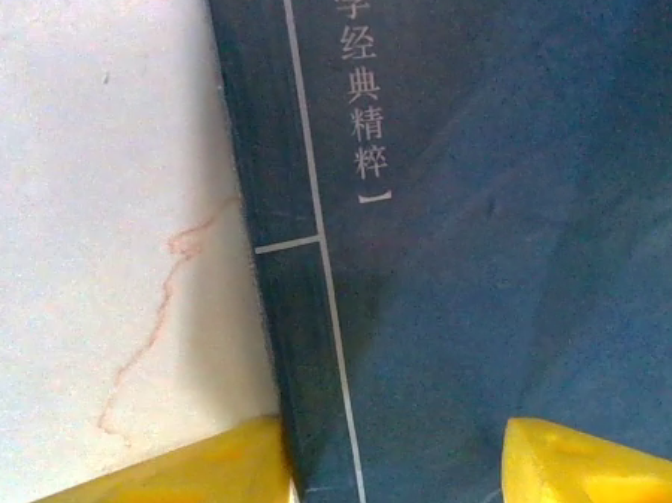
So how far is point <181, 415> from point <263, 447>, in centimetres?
About 1.6 centimeters.
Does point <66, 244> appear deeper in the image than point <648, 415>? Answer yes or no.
No.
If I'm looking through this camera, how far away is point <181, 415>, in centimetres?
About 9.2 centimeters.
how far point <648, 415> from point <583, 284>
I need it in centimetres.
About 3.3 centimeters.
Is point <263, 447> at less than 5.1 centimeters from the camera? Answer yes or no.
No.
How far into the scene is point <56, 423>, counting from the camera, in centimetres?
About 8.7 centimeters.
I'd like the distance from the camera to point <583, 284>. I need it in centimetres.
About 9.3 centimeters.
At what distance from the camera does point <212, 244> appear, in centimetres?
About 8.6 centimeters.
